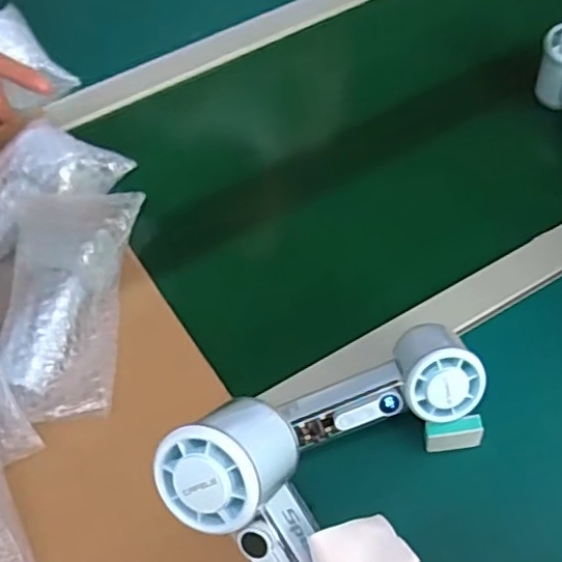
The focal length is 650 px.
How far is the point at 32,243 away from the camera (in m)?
0.564

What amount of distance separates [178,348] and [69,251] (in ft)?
0.370

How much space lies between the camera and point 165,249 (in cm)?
68.1

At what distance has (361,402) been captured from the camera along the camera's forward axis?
1.477ft

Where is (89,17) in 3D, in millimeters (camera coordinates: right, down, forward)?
(-237, -321, 966)

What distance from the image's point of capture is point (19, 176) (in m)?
0.622

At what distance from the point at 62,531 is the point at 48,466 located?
0.166 ft

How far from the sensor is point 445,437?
447mm

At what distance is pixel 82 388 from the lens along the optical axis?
19.83 inches

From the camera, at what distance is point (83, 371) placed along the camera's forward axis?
51.6 cm

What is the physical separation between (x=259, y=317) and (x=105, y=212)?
16.9 cm

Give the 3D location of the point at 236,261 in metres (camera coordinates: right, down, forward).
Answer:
(-0.039, -0.012, 0.657)

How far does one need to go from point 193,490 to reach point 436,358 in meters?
0.200

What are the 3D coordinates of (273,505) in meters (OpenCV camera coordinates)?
(-0.004, 0.117, 0.323)

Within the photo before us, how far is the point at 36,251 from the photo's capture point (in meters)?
0.560

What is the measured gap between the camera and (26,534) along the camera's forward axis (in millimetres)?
461
